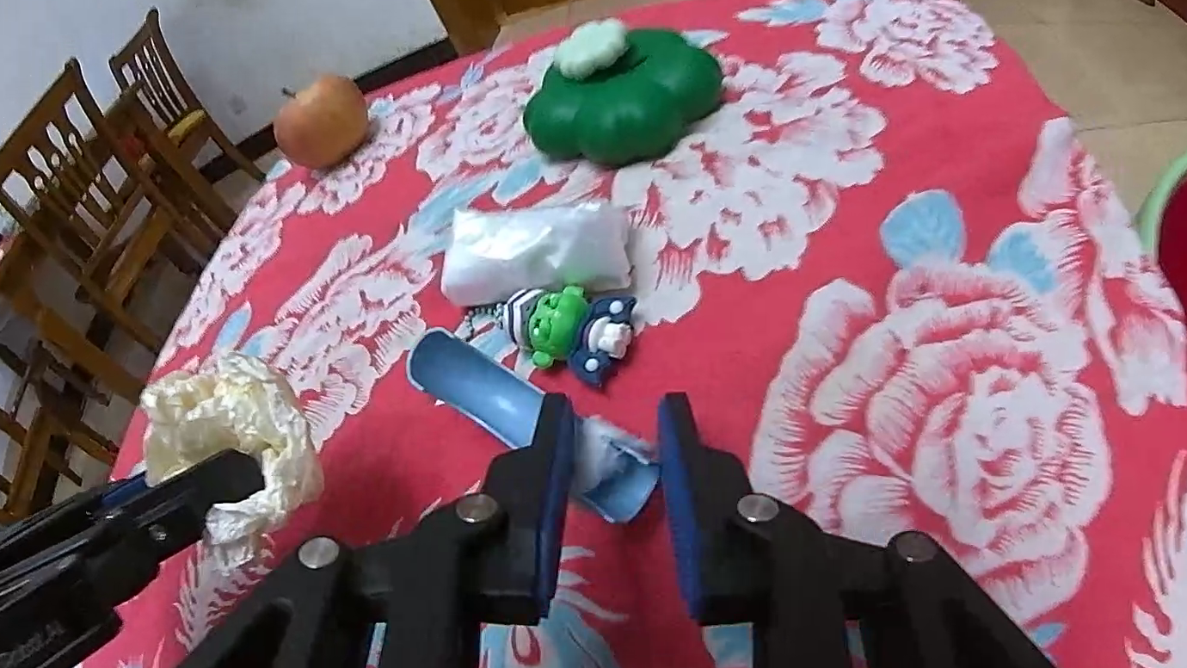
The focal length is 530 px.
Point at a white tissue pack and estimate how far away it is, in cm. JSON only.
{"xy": [538, 250], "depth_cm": 17.5}
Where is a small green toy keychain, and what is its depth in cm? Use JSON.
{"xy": [576, 328], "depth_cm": 16.4}
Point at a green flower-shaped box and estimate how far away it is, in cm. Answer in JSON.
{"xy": [624, 104], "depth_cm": 21.7}
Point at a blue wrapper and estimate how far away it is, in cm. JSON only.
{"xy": [516, 410], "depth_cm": 13.4}
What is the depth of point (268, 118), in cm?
194.9
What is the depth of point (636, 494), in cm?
12.5
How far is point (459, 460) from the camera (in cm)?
16.2
